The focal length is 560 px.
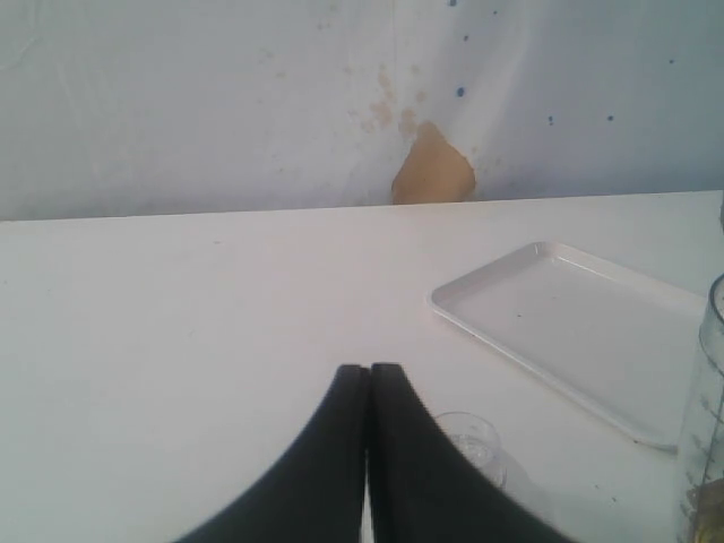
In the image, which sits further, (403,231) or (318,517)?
(403,231)

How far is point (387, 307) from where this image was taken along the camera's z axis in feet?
1.65

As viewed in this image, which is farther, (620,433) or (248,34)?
(248,34)

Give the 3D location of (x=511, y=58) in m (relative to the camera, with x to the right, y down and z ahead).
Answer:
(0.180, -0.223, 0.663)

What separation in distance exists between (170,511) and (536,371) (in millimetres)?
256

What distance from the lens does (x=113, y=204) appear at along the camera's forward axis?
76.6cm

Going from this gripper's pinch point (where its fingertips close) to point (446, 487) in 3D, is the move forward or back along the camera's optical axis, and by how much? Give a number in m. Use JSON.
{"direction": "back", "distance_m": 0.048}

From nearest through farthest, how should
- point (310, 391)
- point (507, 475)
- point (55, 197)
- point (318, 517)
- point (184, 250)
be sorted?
point (318, 517)
point (507, 475)
point (310, 391)
point (184, 250)
point (55, 197)

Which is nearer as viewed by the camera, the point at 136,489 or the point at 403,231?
the point at 136,489

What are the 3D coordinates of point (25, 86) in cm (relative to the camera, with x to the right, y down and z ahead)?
(-40.9, -19.6, 68.8)

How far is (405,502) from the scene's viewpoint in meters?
0.07

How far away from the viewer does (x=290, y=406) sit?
39.3 centimetres

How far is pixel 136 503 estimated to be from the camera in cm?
32.8

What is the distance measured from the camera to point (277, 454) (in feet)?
1.17

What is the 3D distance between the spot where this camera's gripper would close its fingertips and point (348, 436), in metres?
0.03

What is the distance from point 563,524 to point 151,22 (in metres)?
0.64

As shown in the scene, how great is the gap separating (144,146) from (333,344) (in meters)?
0.43

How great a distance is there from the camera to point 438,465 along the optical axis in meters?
0.08

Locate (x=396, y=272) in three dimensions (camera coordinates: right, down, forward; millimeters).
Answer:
(37, 26, 563)

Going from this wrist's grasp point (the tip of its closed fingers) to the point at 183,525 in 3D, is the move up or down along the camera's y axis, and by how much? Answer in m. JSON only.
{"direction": "down", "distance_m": 0.123}

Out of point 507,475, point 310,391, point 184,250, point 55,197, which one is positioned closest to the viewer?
point 507,475

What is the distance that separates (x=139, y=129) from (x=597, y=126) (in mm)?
575

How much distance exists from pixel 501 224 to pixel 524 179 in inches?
4.55

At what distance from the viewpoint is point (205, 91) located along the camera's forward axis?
2.268 feet

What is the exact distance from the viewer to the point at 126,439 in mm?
376

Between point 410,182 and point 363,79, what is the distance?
0.483 feet

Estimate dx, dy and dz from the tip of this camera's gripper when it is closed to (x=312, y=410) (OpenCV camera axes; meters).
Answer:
(-0.035, 0.082, 0.269)
